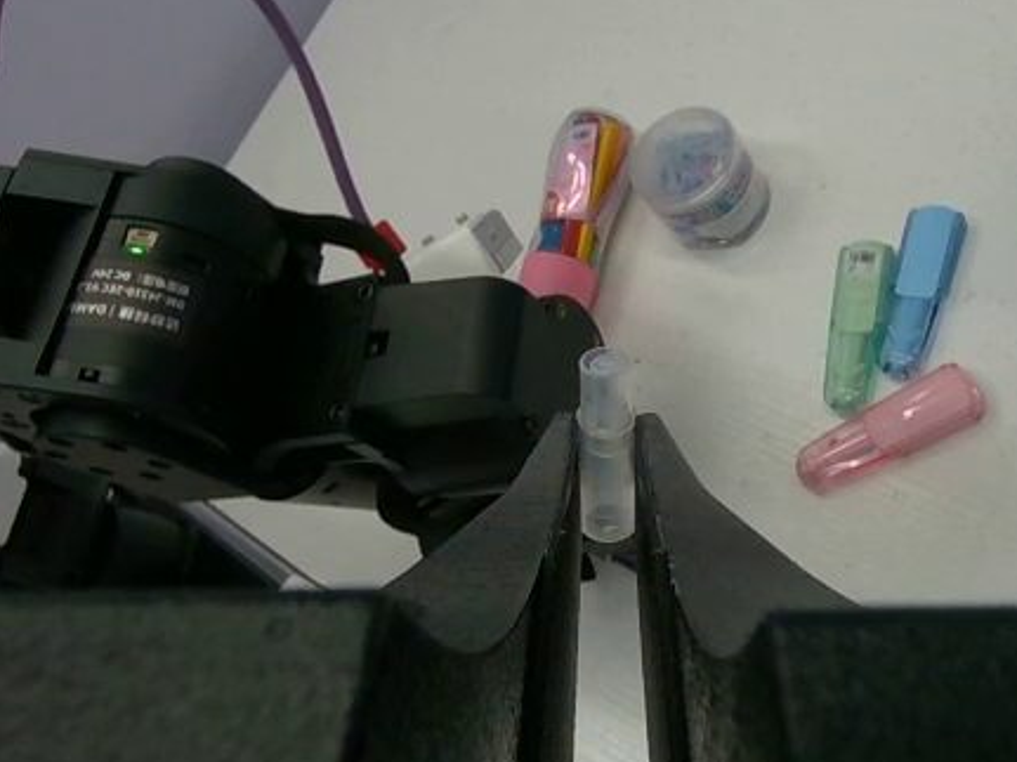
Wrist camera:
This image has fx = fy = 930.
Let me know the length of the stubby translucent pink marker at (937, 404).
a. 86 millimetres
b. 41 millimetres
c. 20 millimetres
a
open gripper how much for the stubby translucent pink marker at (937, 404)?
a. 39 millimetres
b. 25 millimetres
b
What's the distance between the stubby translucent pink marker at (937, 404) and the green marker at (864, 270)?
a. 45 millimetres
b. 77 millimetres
b
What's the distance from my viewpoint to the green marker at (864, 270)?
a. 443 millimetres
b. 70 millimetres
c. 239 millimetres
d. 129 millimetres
a
